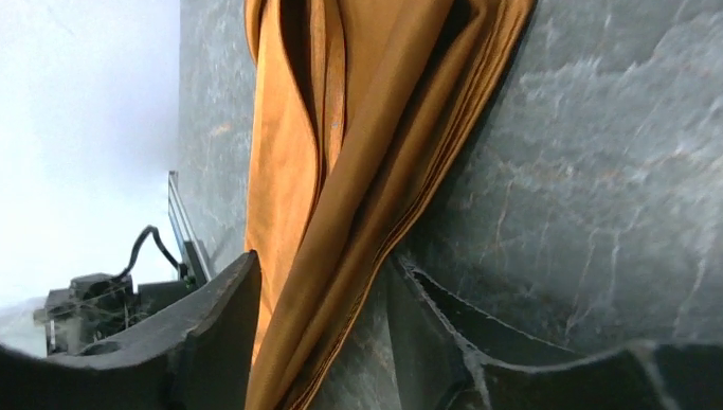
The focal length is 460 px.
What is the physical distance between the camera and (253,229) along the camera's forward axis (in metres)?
0.275

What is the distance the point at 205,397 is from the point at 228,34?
0.342 m

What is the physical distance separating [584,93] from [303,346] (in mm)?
124

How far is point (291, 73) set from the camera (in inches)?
7.84

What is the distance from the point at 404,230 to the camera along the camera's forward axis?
15.1cm

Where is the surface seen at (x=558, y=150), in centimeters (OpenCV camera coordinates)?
(4.4, -1.2, 10.7)

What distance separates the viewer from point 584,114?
10.1 centimetres

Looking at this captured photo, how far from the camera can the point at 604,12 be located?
97mm

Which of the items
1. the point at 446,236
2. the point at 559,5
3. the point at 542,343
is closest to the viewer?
the point at 542,343

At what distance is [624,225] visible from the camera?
9.5 cm

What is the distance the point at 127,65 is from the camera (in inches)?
24.62

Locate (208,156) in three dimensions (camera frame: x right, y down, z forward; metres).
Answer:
(-0.155, -0.049, 0.452)

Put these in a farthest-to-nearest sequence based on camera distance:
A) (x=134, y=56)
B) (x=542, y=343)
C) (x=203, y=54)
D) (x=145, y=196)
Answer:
(x=145, y=196)
(x=134, y=56)
(x=203, y=54)
(x=542, y=343)

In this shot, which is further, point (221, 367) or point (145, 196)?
point (145, 196)

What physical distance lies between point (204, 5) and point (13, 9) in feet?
1.012

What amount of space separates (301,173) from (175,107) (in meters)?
0.553

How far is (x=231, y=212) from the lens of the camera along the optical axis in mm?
374

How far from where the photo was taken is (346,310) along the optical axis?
0.550ft

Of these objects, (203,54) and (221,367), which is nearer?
(221,367)

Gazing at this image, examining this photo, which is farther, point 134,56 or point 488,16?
point 134,56

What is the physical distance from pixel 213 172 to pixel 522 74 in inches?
14.51

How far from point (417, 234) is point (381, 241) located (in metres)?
0.012

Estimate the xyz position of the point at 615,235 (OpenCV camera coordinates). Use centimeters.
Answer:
(5.1, 0.6, 9.6)
